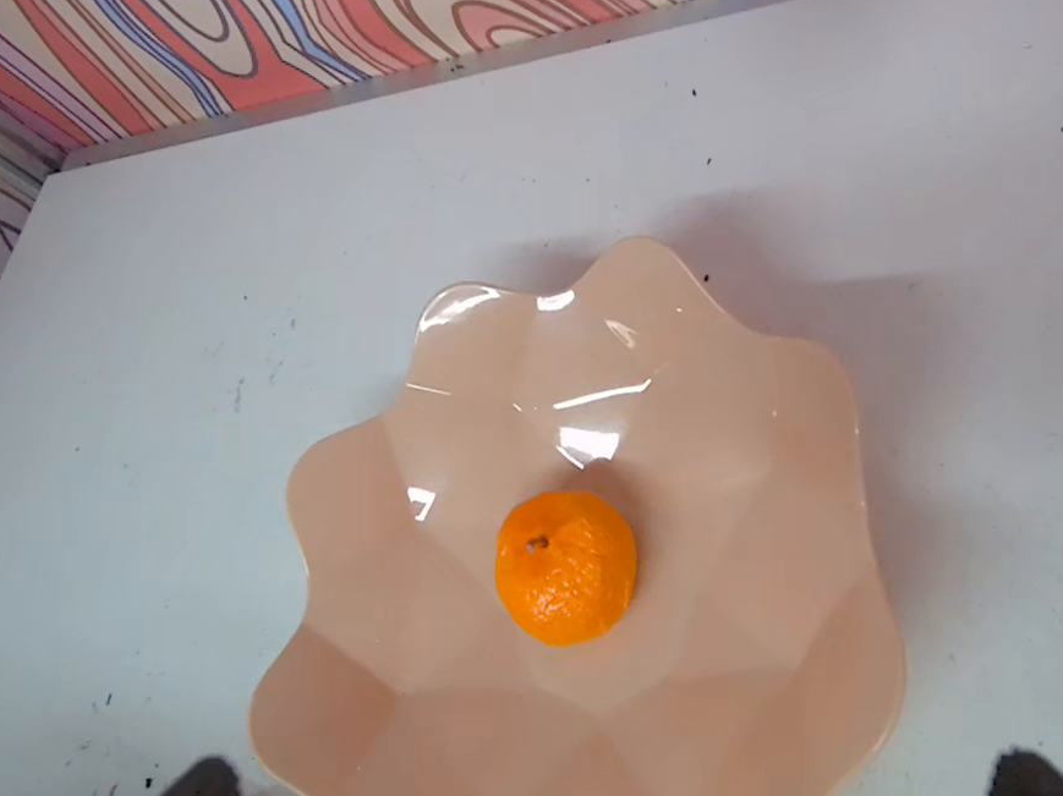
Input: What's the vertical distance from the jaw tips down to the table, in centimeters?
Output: 23.6 centimeters
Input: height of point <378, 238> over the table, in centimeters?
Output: 0.0 centimeters
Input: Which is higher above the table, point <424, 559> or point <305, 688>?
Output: point <305, 688>
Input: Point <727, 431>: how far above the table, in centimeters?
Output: 2.7 centimeters
